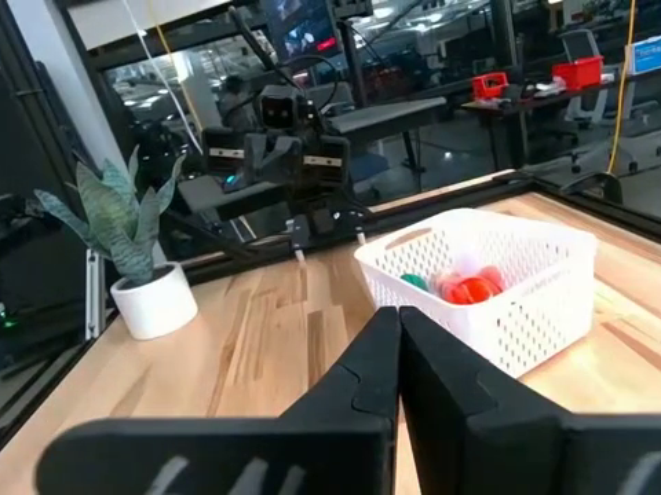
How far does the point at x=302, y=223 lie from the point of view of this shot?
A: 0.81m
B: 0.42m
A
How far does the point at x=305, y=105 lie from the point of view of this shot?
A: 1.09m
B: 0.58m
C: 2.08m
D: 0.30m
B
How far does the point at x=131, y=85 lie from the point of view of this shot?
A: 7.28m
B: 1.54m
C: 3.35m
C
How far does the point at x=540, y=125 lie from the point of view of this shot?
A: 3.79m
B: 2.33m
A
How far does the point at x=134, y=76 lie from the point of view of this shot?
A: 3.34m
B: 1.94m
A
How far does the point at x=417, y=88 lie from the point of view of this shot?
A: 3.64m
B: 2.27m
A
